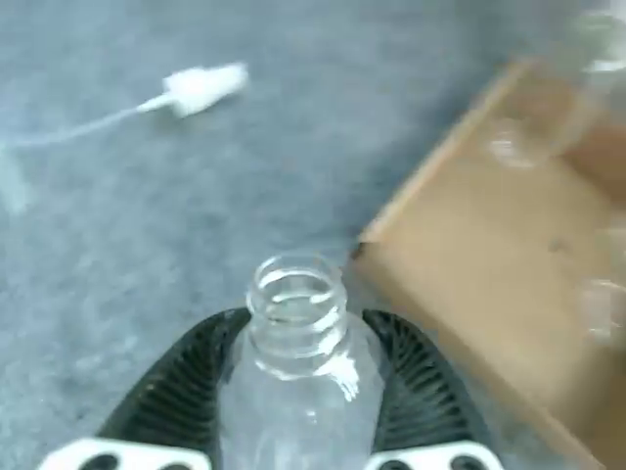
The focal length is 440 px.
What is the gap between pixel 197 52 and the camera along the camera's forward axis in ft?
0.876

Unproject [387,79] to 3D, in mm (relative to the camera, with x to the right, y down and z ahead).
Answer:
(40, -97, 276)

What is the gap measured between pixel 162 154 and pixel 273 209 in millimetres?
68

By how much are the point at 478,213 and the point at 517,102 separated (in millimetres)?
70

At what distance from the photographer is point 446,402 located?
0.089 meters

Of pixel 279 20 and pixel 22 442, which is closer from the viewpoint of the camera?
pixel 22 442

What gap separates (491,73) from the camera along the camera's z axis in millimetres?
287

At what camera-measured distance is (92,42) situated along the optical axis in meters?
0.261

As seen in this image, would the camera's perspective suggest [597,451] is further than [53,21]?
No

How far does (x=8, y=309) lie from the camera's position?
0.210 meters

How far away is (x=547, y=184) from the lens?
0.265m

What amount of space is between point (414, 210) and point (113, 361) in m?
0.172

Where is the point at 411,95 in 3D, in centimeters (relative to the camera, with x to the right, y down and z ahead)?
(5.5, -8.7, 27.5)

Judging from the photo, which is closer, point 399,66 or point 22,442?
point 22,442

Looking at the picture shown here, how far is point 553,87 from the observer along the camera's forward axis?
23.2 cm

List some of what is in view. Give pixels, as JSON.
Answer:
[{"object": "open bottle", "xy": [293, 332]}]

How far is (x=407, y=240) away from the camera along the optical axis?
0.800 ft
